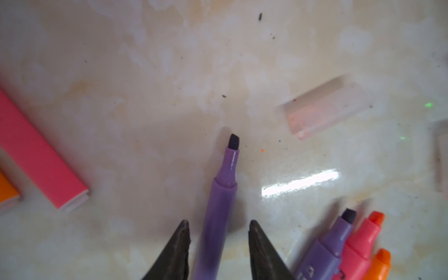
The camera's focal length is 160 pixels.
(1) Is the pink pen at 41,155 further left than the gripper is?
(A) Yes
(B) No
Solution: (A)
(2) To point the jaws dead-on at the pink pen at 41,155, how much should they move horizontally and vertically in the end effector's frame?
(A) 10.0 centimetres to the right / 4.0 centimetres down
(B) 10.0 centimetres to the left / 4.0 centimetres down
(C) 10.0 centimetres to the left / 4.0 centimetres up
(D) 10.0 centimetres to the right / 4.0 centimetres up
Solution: (C)
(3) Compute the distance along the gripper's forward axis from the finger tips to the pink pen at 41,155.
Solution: 1.6 centimetres
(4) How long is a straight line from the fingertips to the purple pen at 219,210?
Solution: 1.3 centimetres
